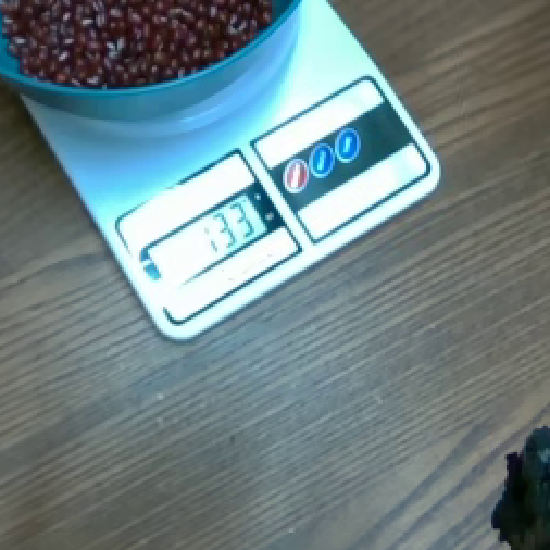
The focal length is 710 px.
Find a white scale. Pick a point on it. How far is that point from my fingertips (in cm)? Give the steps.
Where the fingertips would meet: at (172, 482), depth: about 9.5 cm
White scale: at (231, 188), depth: about 32.5 cm
Forward = object depth - fingertip depth = 32.5 - 9.5 = 23.0 cm
Right of the fingertips: about 2.5 cm
Down from the fingertips: about -5.4 cm
Distance = sqrt(forward^2 + right^2 + down^2) = sqrt(23.0^2 + 2.5^2 + (-5.4)^2) = 23.8 cm
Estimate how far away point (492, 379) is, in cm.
31.9
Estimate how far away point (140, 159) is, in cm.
32.8
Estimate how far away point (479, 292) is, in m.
0.329
